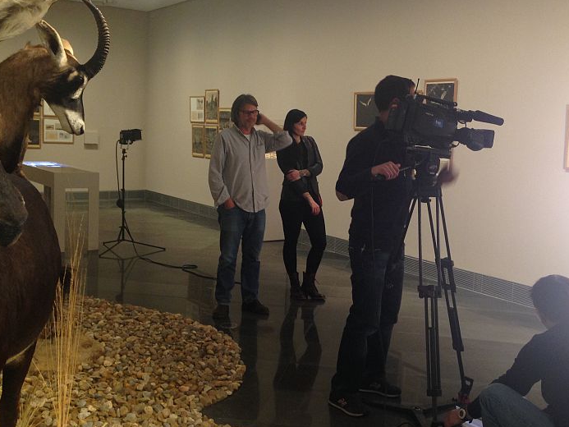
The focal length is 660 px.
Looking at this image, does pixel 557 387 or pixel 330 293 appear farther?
pixel 330 293

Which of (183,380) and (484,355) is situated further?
(484,355)

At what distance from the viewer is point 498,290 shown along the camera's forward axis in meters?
7.10

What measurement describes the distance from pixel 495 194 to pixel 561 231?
89 cm

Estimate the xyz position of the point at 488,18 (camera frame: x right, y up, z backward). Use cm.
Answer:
(222, 212, -713)

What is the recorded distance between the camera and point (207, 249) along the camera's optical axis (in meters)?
9.54

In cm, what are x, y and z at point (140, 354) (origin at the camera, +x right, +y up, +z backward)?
(-105, -103, -487)

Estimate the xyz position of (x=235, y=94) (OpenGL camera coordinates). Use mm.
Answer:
(-897, 2162, -12043)

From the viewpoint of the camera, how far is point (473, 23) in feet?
24.0

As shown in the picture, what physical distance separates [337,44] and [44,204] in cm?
739

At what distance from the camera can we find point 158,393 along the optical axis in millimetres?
4171

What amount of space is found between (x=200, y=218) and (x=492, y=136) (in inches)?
376

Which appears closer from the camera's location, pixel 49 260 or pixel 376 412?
pixel 49 260

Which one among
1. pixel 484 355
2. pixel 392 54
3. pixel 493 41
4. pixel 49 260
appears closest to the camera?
pixel 49 260

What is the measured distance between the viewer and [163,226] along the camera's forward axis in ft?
38.0

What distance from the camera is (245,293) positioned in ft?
20.6

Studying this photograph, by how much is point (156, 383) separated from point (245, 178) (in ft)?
6.96

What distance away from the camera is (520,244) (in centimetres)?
690

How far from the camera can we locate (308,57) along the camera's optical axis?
394 inches

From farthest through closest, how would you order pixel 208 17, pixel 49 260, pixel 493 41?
pixel 208 17 → pixel 493 41 → pixel 49 260

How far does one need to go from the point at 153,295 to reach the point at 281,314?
56.6 inches

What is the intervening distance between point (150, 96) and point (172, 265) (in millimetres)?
7899

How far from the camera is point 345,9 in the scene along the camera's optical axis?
919 cm
